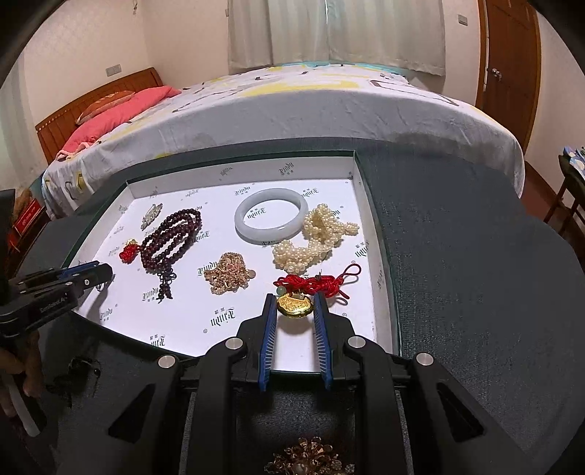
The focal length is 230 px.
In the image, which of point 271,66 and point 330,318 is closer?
point 330,318

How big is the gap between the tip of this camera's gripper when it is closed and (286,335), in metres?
0.023

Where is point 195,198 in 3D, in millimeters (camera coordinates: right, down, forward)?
(-123, -57, 252)

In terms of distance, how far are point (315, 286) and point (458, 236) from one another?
160 millimetres

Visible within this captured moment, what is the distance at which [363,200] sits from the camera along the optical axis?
0.622 ft

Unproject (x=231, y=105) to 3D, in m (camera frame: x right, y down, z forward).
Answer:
(-0.127, -0.276, 0.371)

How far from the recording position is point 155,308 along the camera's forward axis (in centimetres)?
15.3

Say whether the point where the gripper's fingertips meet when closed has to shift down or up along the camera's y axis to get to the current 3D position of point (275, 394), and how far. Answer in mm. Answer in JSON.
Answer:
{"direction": "down", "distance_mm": 51}

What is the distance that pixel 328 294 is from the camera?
138 millimetres

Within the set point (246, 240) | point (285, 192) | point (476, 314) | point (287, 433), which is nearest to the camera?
point (287, 433)

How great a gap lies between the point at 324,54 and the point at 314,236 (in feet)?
5.557

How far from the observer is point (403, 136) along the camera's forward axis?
1.091 ft

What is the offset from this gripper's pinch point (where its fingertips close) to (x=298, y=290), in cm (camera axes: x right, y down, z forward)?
(0.1, -0.9, 0.4)

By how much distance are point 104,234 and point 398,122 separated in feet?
1.627

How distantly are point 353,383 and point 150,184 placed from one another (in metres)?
0.333

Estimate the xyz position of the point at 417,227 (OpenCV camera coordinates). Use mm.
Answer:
(116, -16, 192)

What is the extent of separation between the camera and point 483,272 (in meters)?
0.146

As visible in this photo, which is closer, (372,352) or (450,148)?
(372,352)

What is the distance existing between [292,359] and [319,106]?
38.6 centimetres

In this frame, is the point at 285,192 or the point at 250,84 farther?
the point at 250,84

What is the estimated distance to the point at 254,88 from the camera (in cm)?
47.0

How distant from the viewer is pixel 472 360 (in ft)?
0.331

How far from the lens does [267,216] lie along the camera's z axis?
21.2cm

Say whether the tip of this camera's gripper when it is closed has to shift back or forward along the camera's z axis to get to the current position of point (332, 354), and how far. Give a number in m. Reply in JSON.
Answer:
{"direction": "back", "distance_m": 0.056}

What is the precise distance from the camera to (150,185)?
0.267 meters

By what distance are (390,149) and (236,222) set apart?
277 mm

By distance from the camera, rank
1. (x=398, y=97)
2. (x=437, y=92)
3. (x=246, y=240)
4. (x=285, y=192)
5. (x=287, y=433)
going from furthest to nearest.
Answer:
(x=437, y=92)
(x=398, y=97)
(x=285, y=192)
(x=246, y=240)
(x=287, y=433)
